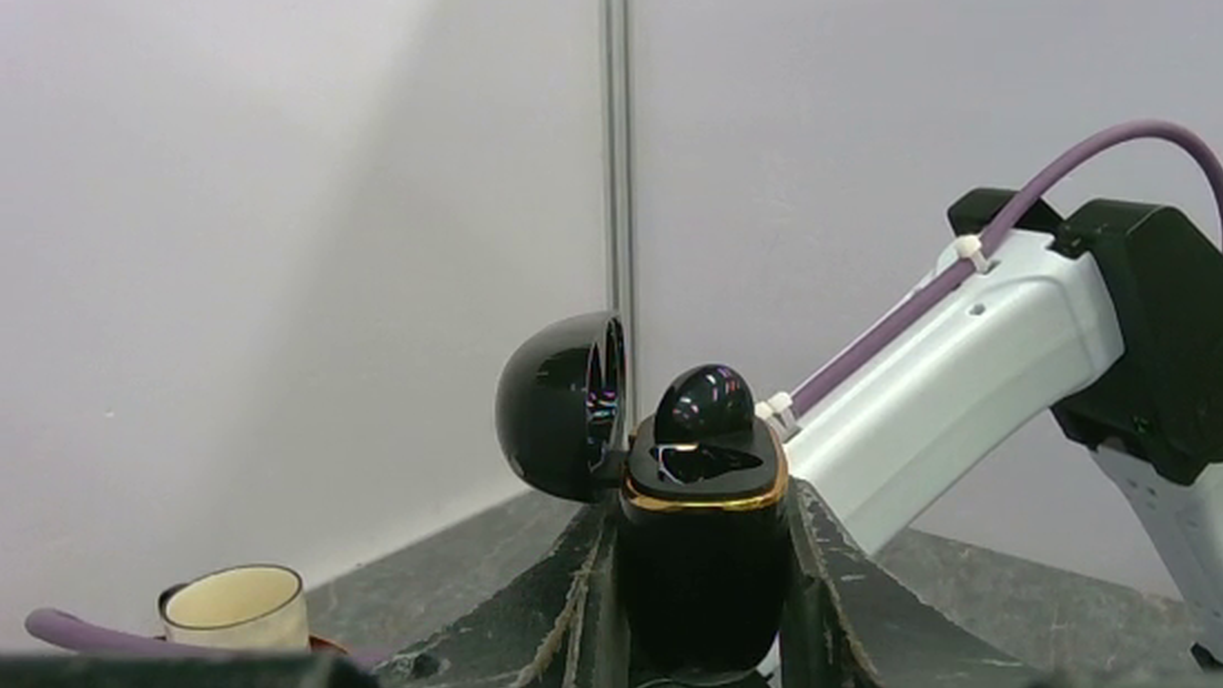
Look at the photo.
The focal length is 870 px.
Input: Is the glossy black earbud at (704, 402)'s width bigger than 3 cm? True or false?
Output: False
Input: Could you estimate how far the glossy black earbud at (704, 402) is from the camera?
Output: 13.4 cm
